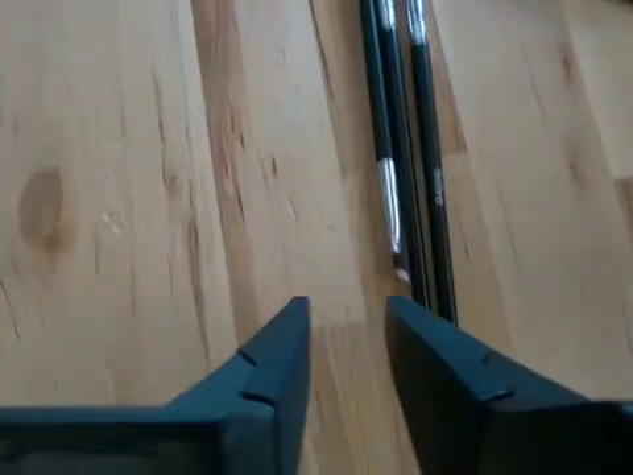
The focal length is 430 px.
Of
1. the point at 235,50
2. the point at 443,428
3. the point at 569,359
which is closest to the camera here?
the point at 443,428

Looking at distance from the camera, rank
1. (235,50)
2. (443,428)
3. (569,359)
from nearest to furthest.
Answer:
(443,428) < (569,359) < (235,50)

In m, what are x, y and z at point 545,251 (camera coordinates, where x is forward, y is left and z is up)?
(0.138, -0.074, -0.005)

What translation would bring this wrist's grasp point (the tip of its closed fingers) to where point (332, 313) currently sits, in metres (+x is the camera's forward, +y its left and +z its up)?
(0.031, 0.005, -0.006)

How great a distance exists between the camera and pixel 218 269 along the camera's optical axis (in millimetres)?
146

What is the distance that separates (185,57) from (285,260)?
0.086 meters

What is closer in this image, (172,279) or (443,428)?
(443,428)

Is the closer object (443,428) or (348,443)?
(443,428)

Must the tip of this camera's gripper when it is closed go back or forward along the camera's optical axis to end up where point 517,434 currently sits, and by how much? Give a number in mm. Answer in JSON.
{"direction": "back", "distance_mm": 59}

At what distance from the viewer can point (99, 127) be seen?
0.515 ft

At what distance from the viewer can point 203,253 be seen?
0.147m

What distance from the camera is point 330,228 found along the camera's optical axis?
145mm

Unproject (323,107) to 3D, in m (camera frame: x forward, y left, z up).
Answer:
(0.151, -0.002, 0.046)

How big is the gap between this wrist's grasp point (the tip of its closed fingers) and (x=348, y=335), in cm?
3.3

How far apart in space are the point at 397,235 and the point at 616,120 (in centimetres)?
8.4

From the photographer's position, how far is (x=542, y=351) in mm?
134

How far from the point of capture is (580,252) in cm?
13.7

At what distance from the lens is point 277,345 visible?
0.075 meters

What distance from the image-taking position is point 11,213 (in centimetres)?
15.5

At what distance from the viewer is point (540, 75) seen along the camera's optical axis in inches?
5.79

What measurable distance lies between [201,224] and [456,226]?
8.7 cm

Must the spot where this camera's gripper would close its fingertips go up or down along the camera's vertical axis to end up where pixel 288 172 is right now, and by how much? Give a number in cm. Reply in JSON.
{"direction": "up", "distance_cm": 4.1}

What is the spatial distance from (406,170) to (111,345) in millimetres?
116

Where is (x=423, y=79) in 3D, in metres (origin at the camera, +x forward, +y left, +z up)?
(0.147, -0.037, 0.054)

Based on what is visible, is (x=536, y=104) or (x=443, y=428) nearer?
(x=443, y=428)
